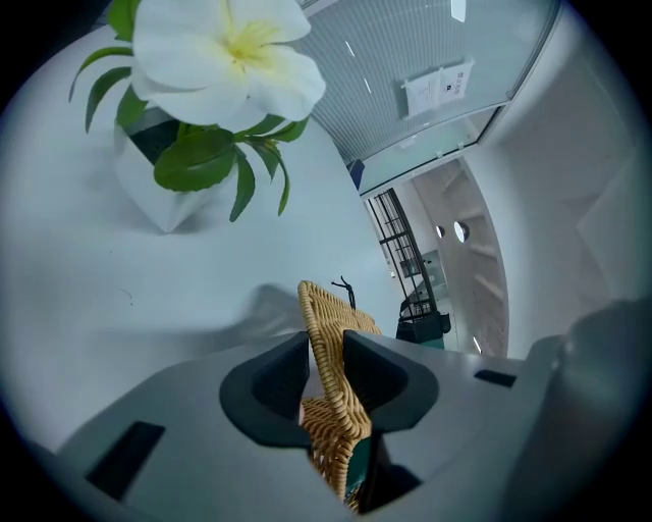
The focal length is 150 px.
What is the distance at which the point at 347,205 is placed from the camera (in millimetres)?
495

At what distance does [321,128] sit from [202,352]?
2.934 feet

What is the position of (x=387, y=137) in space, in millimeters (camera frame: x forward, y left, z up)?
(921, -464, 884)

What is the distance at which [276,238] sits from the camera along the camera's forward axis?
188 mm

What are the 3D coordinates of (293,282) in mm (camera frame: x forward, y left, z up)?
(188, 38, -33)

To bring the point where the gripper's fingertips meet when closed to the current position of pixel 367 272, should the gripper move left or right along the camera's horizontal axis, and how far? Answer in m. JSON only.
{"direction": "right", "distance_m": 0.113}

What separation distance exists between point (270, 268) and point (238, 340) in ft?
0.263

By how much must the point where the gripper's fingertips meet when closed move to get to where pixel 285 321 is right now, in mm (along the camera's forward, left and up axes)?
(48, 51, -18)

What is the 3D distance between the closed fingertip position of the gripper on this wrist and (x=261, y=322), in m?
0.074

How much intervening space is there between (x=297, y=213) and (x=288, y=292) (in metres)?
0.131

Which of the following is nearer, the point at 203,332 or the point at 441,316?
the point at 203,332

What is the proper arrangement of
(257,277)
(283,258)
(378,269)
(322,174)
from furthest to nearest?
(378,269) → (322,174) → (283,258) → (257,277)

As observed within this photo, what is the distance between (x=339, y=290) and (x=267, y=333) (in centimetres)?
16.1

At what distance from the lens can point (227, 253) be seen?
130 mm

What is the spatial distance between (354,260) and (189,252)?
329 mm

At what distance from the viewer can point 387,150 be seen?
1.085 m

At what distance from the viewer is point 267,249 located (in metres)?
0.171

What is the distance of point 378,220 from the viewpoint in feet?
7.704

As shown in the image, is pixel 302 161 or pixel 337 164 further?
pixel 337 164

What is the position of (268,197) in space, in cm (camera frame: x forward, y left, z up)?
(19.7, 7.7, 8.2)

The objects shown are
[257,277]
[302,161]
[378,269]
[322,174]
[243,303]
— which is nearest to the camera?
[243,303]

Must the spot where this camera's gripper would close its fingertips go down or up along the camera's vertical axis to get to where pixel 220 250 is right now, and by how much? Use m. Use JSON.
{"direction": "up", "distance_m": 0.059}

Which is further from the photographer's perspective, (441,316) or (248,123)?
(441,316)

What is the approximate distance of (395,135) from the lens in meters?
0.914

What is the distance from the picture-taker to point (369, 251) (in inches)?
20.50

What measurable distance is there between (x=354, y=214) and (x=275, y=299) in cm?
44.0

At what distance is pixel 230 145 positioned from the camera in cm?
5.2
